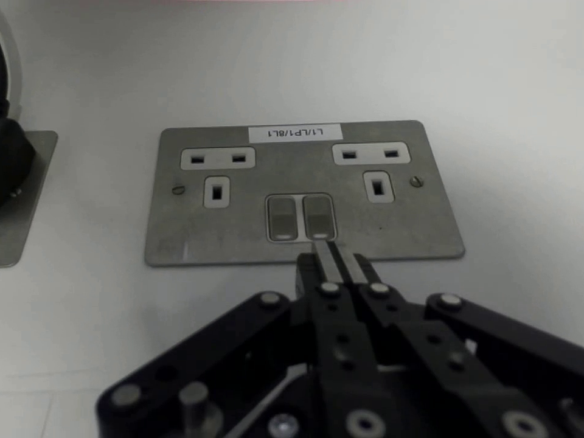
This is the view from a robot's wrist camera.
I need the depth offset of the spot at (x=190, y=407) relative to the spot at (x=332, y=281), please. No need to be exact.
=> Something like -5 cm.
